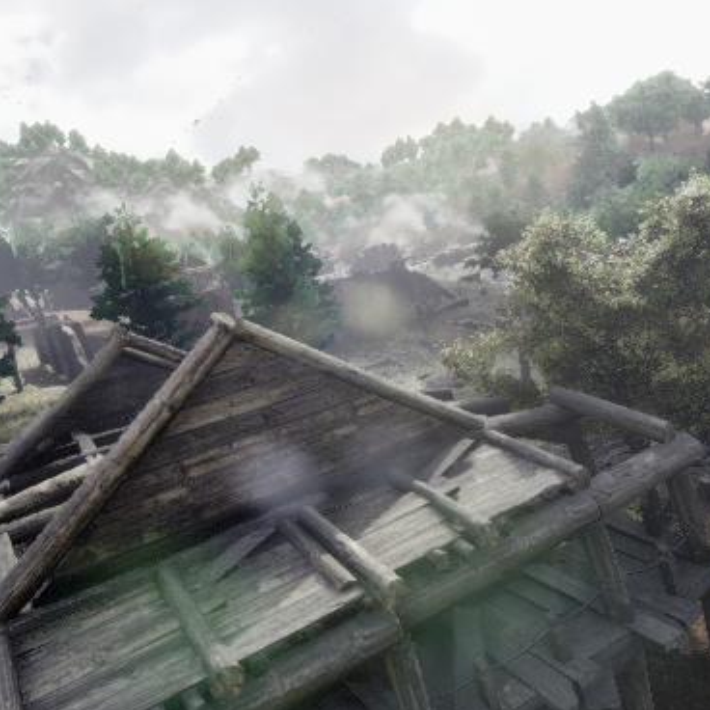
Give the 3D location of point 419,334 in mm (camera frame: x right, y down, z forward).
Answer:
(5537, -1580, 54277)

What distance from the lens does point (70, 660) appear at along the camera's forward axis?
716 cm

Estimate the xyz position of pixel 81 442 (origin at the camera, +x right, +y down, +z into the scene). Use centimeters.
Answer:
(-828, 271, 1826)

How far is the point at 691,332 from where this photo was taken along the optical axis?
13.0 metres

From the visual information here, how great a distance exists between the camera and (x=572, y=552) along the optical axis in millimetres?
12771

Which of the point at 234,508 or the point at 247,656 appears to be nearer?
the point at 247,656

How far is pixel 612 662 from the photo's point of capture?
9893mm

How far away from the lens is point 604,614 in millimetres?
10462

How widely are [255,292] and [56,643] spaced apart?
20.9 meters

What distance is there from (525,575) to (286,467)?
5504mm

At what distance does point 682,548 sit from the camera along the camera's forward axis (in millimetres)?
11938

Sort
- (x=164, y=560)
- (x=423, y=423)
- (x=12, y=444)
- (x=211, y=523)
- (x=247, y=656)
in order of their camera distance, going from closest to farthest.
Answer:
(x=247, y=656) < (x=164, y=560) < (x=211, y=523) < (x=423, y=423) < (x=12, y=444)

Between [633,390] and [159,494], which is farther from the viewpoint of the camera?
[633,390]

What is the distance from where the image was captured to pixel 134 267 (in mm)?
34026

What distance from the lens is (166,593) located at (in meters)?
8.06

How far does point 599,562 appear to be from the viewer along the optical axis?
1014 centimetres

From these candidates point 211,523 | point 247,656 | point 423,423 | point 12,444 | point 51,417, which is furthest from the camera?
point 12,444

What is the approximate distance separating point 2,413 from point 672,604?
4052cm

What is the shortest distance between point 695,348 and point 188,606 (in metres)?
11.0

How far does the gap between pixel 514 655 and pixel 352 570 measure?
11.9 feet

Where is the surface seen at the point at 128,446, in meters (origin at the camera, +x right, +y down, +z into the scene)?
(-3.19, 1.31, 8.48)

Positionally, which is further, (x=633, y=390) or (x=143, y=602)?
(x=633, y=390)

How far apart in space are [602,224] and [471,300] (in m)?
32.5
